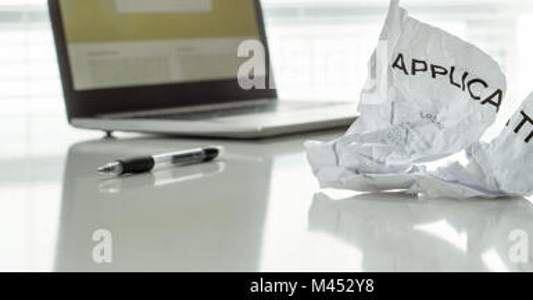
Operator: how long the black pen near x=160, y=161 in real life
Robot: 0.12m
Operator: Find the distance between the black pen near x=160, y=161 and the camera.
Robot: 1.42m
